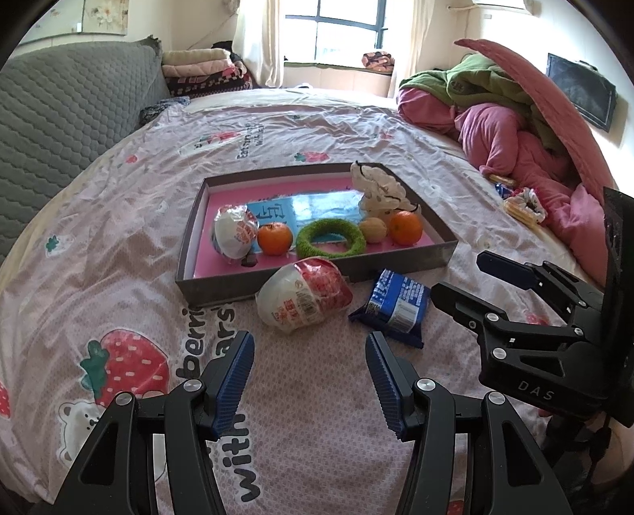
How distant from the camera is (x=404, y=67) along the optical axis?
2090 mm

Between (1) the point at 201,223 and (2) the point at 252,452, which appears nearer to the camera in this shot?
(2) the point at 252,452

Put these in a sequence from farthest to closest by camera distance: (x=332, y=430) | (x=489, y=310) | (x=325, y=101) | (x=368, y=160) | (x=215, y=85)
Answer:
(x=215, y=85) → (x=325, y=101) → (x=368, y=160) → (x=332, y=430) → (x=489, y=310)

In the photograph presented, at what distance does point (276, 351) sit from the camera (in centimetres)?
18.7

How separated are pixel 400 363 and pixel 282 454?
0.387ft

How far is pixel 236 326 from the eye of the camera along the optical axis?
0.203 m

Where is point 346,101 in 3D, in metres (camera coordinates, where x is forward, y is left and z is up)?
(1.090, -0.151, 0.800)

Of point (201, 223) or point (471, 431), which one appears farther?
point (201, 223)

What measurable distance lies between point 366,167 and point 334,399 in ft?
0.891

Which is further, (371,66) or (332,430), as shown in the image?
(371,66)

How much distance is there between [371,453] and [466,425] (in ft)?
0.361

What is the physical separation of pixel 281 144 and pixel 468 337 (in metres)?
0.521

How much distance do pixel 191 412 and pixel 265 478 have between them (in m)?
0.117

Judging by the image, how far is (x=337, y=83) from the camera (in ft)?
7.785

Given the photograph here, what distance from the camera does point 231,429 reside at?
14.4 centimetres

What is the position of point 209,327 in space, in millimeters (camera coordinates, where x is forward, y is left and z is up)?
(198, 94, -61)

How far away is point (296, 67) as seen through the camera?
2166 millimetres

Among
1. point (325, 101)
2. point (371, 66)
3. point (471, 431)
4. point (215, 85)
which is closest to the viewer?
point (471, 431)

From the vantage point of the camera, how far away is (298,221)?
316mm

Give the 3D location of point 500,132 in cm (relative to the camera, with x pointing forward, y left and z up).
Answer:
(48.2, -50.3, 35.3)

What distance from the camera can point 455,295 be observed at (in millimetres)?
134

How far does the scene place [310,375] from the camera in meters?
0.177

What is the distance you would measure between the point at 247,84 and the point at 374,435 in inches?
81.72
